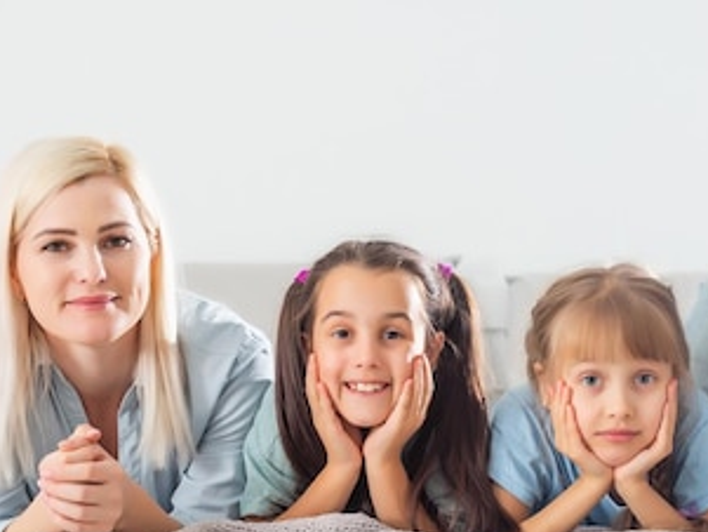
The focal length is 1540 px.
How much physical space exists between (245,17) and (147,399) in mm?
1435

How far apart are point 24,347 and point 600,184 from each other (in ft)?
5.13

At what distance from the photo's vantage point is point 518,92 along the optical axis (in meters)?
3.05

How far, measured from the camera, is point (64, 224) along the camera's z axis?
1.71 metres

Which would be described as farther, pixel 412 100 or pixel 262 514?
pixel 412 100

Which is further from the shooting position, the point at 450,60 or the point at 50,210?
the point at 450,60

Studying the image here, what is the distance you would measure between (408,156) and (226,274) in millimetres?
560

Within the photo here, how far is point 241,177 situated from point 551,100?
63cm

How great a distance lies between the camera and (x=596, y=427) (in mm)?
1621

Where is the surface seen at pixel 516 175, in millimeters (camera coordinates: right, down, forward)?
(322, -180, 3047)

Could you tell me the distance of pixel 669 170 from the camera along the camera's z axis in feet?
10.00

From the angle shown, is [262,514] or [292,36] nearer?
[262,514]

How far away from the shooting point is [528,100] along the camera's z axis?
3.05 metres

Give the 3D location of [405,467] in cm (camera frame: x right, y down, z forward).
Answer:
(6, 23, 178)

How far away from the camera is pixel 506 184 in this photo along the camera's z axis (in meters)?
3.05

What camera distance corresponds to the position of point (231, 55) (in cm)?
307

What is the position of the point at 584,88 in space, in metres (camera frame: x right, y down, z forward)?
(0.46, -0.35, 3.04)

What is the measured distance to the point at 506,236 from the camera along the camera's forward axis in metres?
3.04

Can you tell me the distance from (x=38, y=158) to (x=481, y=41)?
1.47 metres

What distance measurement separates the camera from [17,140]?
309 cm

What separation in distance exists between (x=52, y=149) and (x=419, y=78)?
1400mm
